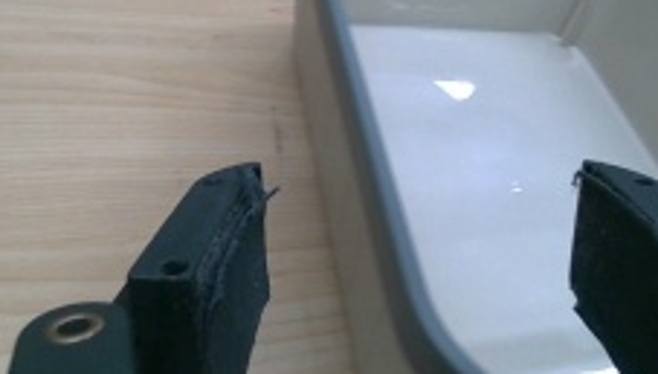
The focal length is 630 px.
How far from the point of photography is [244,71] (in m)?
0.31

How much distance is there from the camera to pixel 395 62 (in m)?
0.33

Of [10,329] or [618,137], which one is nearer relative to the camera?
[10,329]

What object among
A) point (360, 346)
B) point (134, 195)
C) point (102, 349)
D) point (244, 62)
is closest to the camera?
point (102, 349)

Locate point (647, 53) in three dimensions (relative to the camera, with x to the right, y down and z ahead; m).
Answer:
(0.164, -0.069, 0.314)

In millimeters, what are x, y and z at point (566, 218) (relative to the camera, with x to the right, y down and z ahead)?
(106, 14, 277)

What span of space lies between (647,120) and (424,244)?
14.9cm

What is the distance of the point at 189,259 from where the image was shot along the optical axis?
0.244 feet

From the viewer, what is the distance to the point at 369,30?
345 mm

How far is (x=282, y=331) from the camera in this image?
0.22 metres

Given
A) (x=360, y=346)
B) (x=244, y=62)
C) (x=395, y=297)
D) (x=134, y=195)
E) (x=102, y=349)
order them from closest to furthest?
(x=102, y=349), (x=395, y=297), (x=360, y=346), (x=134, y=195), (x=244, y=62)

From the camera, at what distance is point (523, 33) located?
0.37m

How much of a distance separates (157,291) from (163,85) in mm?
239

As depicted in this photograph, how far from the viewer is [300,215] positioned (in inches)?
10.11

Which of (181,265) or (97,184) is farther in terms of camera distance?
(97,184)

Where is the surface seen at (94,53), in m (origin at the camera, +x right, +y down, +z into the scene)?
(-0.111, -0.063, 0.302)

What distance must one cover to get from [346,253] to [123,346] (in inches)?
5.94

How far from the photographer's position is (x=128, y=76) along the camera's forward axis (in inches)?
11.62

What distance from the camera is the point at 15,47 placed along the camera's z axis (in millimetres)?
295

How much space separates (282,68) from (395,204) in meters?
0.19

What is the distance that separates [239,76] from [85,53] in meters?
0.07

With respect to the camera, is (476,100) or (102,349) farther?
(476,100)
